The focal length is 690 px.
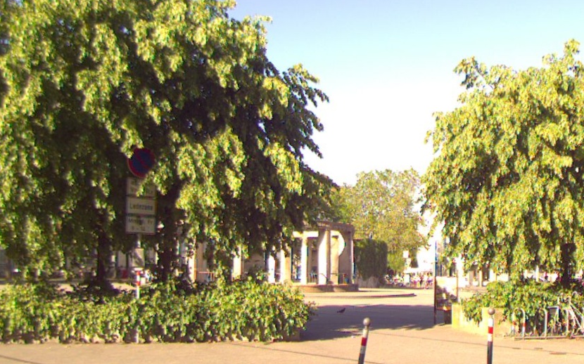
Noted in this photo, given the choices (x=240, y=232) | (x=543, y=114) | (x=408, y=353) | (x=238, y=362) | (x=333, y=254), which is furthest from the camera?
(x=333, y=254)

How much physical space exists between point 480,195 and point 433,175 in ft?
5.77

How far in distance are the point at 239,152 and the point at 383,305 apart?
458 inches

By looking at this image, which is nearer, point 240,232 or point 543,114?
point 240,232

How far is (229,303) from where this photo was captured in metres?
14.0

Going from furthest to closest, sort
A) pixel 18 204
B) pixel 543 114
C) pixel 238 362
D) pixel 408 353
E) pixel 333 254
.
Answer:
1. pixel 333 254
2. pixel 543 114
3. pixel 18 204
4. pixel 408 353
5. pixel 238 362

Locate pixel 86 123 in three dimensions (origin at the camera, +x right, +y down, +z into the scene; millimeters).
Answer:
(-3633, -972, 13409)

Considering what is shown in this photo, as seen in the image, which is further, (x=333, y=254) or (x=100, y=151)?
(x=333, y=254)

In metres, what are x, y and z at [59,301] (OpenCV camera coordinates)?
(-4.36, 2.22, 13.81)

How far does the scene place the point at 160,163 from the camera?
538 inches

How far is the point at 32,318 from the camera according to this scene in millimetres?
13690

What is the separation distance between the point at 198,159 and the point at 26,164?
9.48 ft

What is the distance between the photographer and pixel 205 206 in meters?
13.9

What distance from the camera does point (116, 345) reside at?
41.8 feet

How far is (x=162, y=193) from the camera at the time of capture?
15077 millimetres

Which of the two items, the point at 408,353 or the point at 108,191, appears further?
the point at 108,191

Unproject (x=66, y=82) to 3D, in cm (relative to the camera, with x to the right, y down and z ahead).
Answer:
(-407, -171, 1379)

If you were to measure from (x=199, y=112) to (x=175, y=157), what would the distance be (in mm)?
1492

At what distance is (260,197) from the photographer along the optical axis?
1381 cm

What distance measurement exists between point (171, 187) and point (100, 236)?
233 centimetres

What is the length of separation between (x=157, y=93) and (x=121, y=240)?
3211 millimetres

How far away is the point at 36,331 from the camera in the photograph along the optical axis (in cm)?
1376

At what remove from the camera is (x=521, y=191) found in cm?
1463
